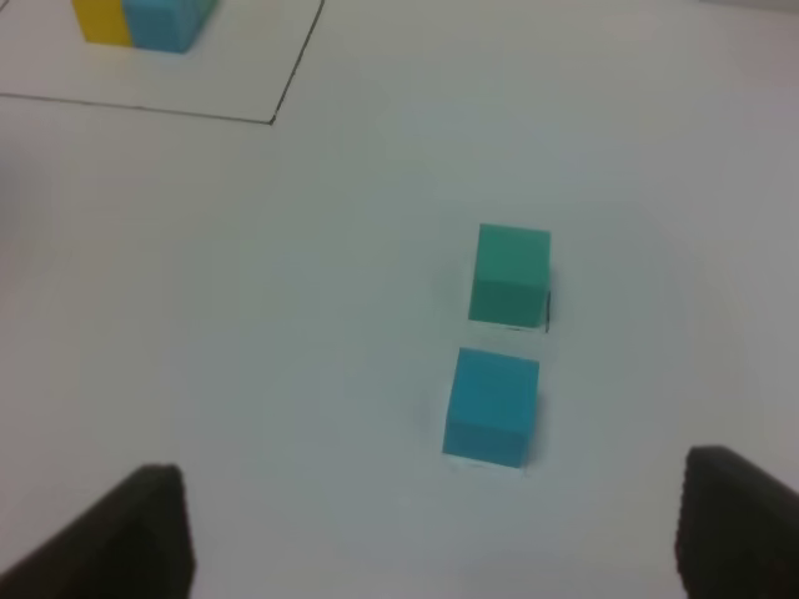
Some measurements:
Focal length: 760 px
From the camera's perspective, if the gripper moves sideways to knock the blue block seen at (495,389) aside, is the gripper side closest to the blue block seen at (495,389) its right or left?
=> right
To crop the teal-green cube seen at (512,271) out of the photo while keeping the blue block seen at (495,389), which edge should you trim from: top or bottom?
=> top
